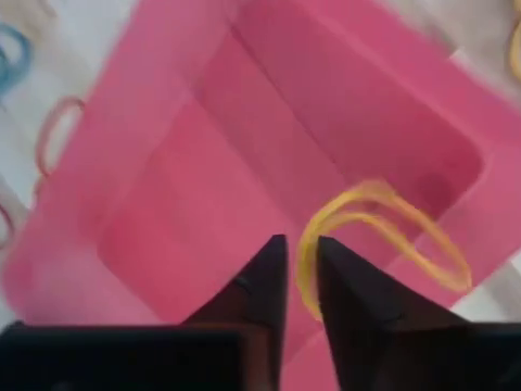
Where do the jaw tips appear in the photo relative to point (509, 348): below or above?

above

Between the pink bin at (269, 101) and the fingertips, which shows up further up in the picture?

the pink bin at (269, 101)

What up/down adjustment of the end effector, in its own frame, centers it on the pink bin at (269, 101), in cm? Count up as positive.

+3.3

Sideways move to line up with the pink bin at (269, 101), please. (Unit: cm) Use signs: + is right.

-1.3

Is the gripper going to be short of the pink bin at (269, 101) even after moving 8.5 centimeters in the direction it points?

yes

